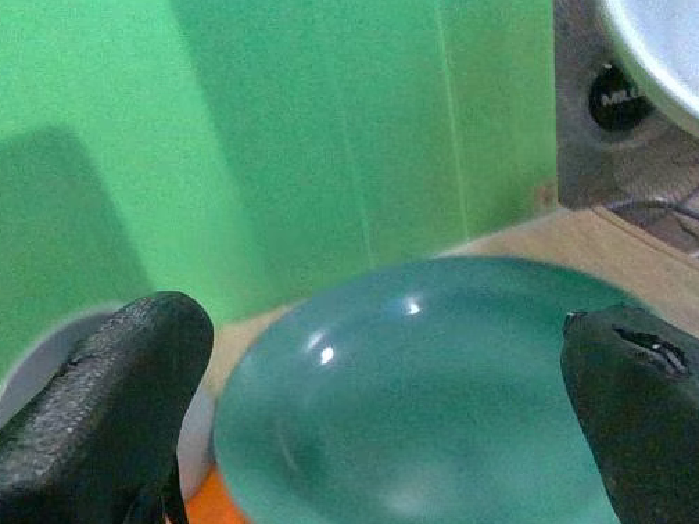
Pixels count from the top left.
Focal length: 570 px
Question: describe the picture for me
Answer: a blurry close-up of a shiny green plate between two dark gripper fingers, with a bright green panel behind it and white dishware partly in view.

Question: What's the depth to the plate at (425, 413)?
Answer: ~282 mm

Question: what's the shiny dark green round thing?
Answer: a plate or shallow bowl

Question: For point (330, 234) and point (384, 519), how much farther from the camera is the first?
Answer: ~175 mm

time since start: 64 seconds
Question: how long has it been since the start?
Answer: it's been 64 seconds.

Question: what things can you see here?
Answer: a green plate, some white dishware, a green panel, a round black badge and two dark gripper fingers.

